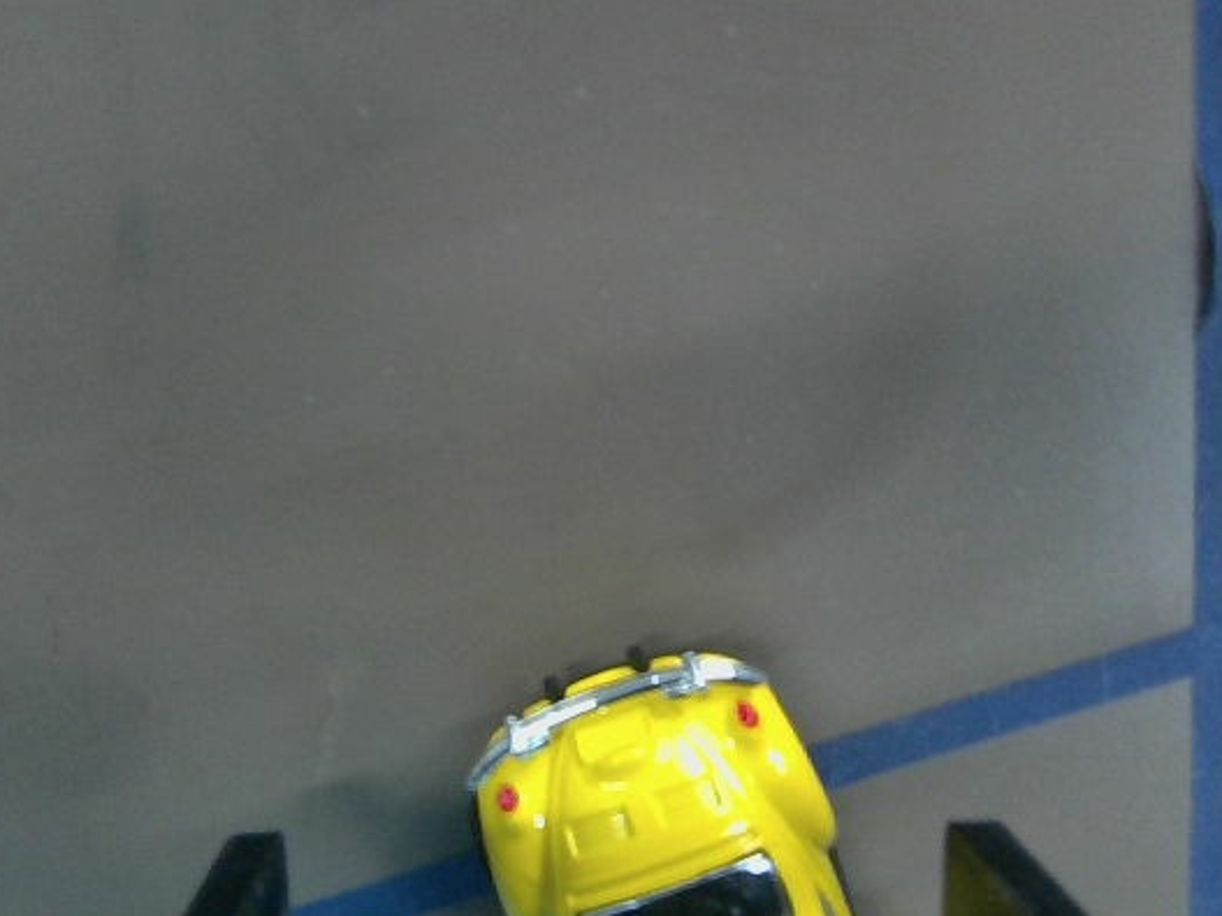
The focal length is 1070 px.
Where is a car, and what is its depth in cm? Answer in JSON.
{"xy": [655, 810], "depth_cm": 13.5}
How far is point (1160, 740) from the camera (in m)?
0.171
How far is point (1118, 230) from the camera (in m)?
0.130
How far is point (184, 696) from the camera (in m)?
0.146
